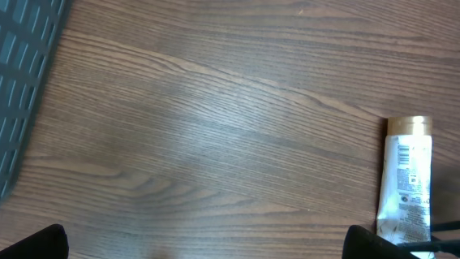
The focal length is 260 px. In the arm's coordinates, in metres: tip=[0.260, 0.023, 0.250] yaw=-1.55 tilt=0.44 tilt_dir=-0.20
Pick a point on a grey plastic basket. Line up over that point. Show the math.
Grey plastic basket: at (1, 33)
Going straight down, the gripper lands at: (179, 167)
Error right in the picture ≈ -0.142 m
Error up in the picture ≈ 0.117 m
Picture right, in the arm's axes = (cos(yaw), sin(yaw)) = (cos(-1.55), sin(-1.55)) = (0.021, -1.000)
Picture up, in the arm's axes = (-sin(yaw), cos(yaw)) = (1.000, 0.021)
Move = error right · picture right + error up · picture up = -0.142 · (0.021, -1.000) + 0.117 · (1.000, 0.021) = (0.114, 0.144) m
New position = tip + move = (0.260, 0.023) + (0.114, 0.144) = (0.374, 0.167) m
Length of the move = √(0.114² + 0.144²) = 0.184 m
Lined up to begin with (within 0.02 m)? 0.184 ≥ 0.02, so no
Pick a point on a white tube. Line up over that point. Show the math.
White tube: at (403, 214)
Going straight down, the gripper lands at: (179, 167)
Error right in the picture ≈ 0.296 m
Error up in the picture ≈ -0.060 m
Picture right, in the arm's axes = (cos(yaw), sin(yaw)) = (cos(-1.55), sin(-1.55)) = (0.021, -1.000)
Picture up, in the arm's axes = (-sin(yaw), cos(yaw)) = (1.000, 0.021)
Move = error right · picture right + error up · picture up = 0.296 · (0.021, -1.000) + (-0.060) · (1.000, 0.021) = (-0.054, -0.297) m
New position = tip + move = (0.260, 0.023) + (-0.054, -0.297) = (0.206, -0.274) m
Length of the move = √((-0.054)² + (-0.297)²) = 0.302 m
Lined up to begin with (within 0.02 m)? 0.302 ≥ 0.02, so no
